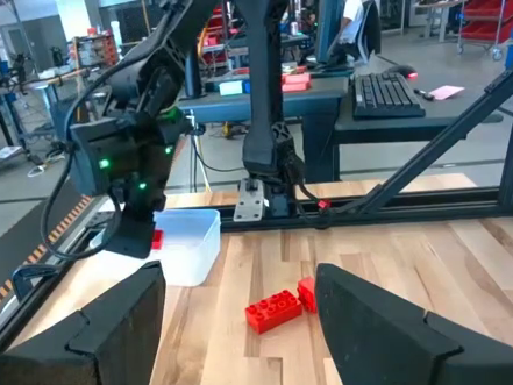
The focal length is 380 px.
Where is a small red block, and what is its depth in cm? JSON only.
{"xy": [275, 309], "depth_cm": 45.5}
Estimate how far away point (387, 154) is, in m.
2.856
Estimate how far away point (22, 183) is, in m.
3.603
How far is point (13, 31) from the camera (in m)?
4.337
